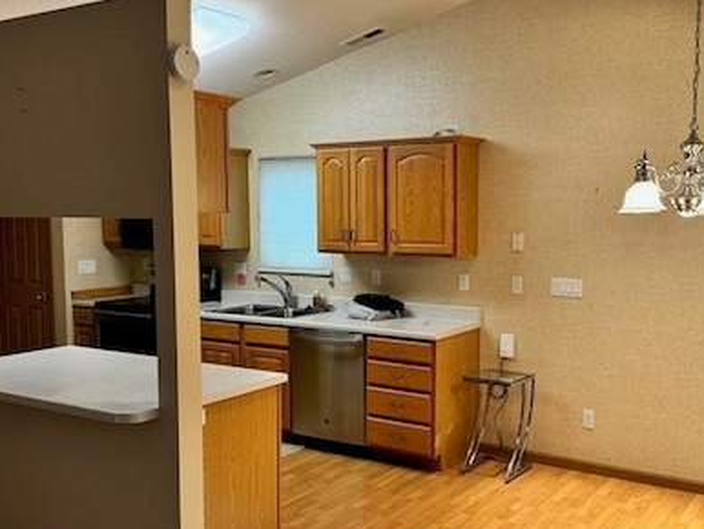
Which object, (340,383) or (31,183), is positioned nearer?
(31,183)

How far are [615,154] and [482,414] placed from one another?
1888 mm

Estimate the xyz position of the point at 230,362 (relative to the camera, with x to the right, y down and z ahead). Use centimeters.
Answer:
(-86, 70, 567)

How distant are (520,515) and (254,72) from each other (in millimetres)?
3463

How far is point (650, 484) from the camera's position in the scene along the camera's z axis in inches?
179

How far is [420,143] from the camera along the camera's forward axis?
5.05 m

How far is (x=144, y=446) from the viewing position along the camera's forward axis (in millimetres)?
3010

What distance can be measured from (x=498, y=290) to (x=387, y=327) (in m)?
0.77

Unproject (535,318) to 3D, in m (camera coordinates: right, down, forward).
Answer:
(1.17, 0.34, 4.95)

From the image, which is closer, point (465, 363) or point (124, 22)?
point (124, 22)

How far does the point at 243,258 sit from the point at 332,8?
92.5 inches

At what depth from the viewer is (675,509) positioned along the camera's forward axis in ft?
13.7

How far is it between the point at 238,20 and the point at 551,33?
1.89m

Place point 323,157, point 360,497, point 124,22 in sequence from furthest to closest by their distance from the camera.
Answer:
1. point 323,157
2. point 360,497
3. point 124,22

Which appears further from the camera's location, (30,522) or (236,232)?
(236,232)

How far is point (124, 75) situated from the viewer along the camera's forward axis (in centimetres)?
299

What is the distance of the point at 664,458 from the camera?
450 centimetres

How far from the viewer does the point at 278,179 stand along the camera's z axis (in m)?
6.18

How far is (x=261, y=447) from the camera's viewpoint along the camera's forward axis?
3.52 m

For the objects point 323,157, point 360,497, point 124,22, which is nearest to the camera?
point 124,22

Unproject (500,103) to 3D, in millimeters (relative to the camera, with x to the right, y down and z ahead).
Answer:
(953, -1029, 5029)

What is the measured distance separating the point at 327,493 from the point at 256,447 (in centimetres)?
117

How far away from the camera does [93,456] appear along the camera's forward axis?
318 centimetres
